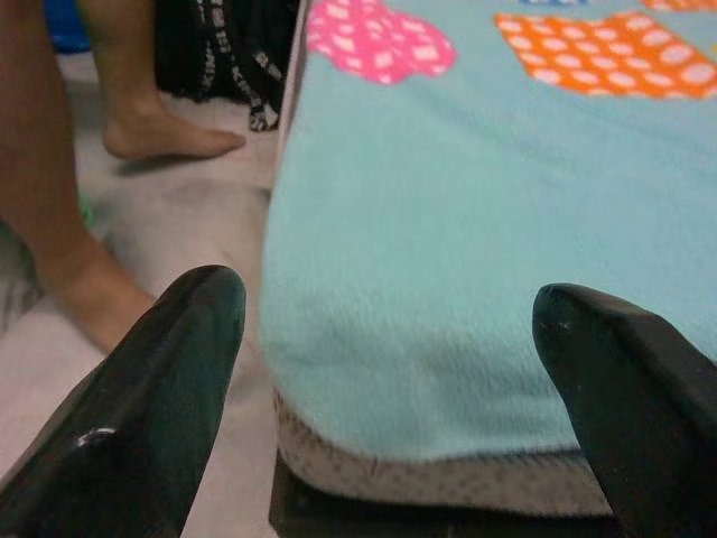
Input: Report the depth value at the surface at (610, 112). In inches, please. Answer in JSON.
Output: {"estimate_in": 11.1}
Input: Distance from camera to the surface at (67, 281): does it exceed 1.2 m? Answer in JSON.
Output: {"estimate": false}
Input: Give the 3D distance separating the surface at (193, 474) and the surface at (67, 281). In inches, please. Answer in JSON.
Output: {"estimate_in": 24.5}
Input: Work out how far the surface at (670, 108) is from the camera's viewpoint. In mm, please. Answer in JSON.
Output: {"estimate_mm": 289}
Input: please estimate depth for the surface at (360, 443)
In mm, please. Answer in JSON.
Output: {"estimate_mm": 168}
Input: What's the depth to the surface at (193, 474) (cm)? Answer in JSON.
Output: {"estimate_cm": 7.6}
